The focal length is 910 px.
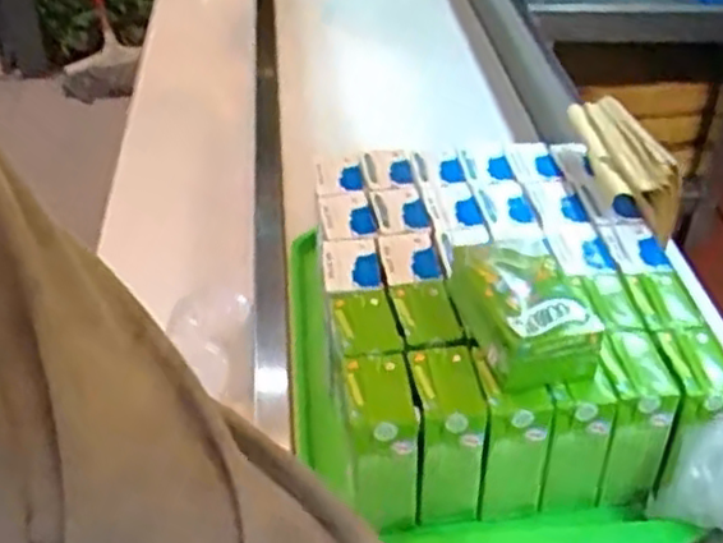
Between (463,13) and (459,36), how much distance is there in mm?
40

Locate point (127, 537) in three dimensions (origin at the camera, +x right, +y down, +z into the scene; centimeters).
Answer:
(-6.3, 7.1, 24.3)

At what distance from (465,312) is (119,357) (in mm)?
373

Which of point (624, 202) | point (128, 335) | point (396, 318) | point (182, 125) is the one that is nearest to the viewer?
point (128, 335)

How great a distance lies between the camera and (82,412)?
24.6 cm

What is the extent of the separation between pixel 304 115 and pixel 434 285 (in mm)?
771

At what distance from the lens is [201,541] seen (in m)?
0.248

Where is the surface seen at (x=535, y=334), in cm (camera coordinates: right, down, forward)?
(10.9, 3.9, 56.6)

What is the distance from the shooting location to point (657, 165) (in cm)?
69.4

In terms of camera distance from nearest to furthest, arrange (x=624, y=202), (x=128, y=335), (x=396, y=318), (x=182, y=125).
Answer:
1. (x=128, y=335)
2. (x=396, y=318)
3. (x=624, y=202)
4. (x=182, y=125)

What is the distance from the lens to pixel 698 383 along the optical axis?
58.3cm

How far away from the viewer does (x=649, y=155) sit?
0.706 m

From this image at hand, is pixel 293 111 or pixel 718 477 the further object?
pixel 293 111

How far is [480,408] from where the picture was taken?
1.764ft

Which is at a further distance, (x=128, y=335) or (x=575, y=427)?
(x=575, y=427)

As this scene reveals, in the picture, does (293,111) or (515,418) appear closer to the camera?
(515,418)

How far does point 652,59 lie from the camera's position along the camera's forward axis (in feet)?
4.310

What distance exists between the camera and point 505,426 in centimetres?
53.8

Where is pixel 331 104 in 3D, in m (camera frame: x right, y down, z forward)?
(-0.045, -0.248, 1.357)

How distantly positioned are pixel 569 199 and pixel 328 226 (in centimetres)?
19.5

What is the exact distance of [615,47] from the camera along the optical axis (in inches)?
51.76

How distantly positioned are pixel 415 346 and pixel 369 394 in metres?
0.057

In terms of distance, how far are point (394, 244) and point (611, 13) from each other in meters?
0.688
